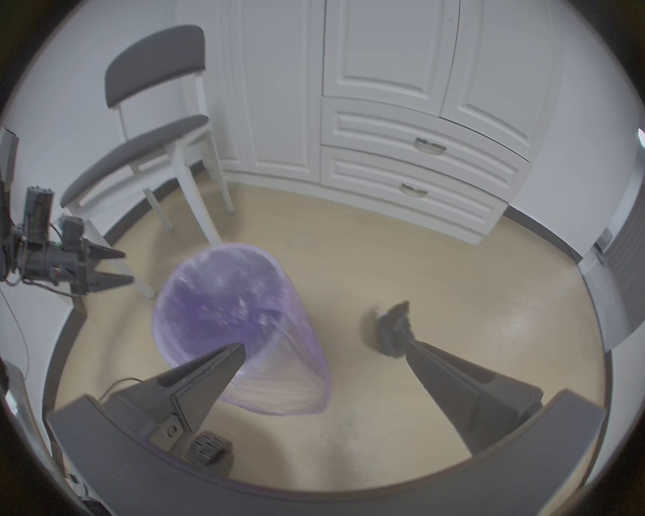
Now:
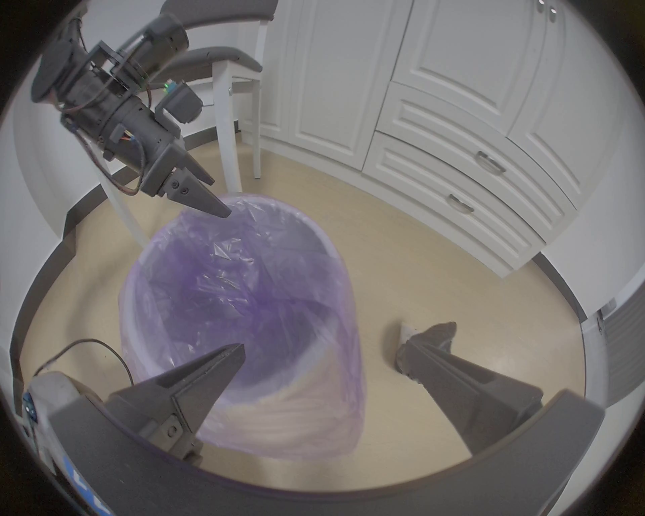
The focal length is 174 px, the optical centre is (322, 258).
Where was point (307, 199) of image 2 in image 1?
[277, 221]
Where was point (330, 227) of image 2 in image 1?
[300, 242]
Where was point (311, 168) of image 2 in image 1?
[277, 190]
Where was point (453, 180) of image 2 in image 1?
[401, 170]
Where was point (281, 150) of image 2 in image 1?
[246, 180]
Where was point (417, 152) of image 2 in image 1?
[362, 154]
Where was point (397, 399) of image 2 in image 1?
[385, 377]
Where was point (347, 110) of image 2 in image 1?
[293, 133]
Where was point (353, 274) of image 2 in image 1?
[326, 278]
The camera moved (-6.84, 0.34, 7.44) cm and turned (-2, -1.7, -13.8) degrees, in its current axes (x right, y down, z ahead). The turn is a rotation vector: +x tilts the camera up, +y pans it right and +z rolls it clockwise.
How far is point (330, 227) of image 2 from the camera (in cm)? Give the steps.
In image 1: (300, 242)
Lens distortion: small
Corrected for the turn = (300, 242) rotated by (2, 1.7, 13.8) degrees = (310, 232)
Shift in x = 310 − 330 = -20 px
Pixels from centre = 310 − 322 = -12 px
Depth = (focal length × move right − pixels from centre × move ahead) / shift = (174 × (-6.84) − (-12) × 7.44) / (-20) = (-1190.16 − (-89.28)) / (-20) = -1100.88 / (-20) = 55.0 cm
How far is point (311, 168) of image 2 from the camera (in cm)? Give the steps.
In image 1: (277, 190)
Lens distortion: too large to triangulate
Estimated depth ≈ 79.4 cm
